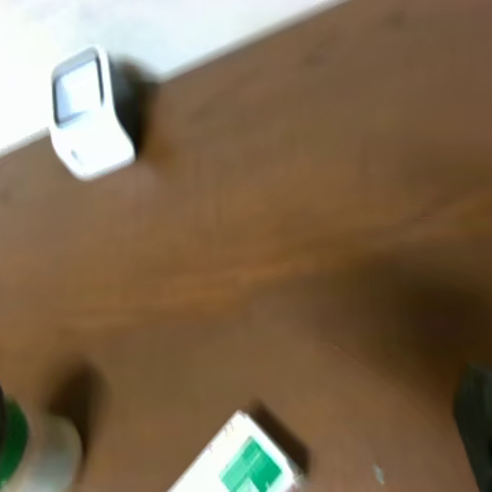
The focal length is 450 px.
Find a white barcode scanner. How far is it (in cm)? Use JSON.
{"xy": [96, 96], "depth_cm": 48.4}
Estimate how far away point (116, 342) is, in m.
0.39
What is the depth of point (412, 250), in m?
0.31
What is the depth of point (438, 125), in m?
0.35
